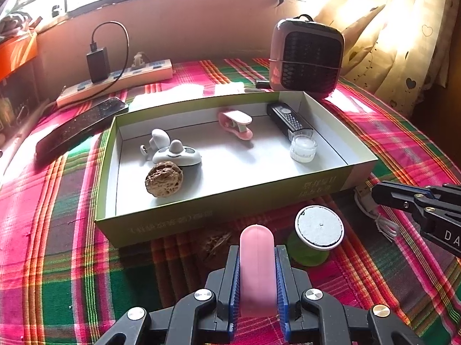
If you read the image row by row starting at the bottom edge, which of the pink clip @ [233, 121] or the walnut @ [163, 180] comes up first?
the walnut
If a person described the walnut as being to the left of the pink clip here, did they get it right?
yes
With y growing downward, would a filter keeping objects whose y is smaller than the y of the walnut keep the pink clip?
yes
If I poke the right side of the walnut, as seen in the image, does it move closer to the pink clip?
no
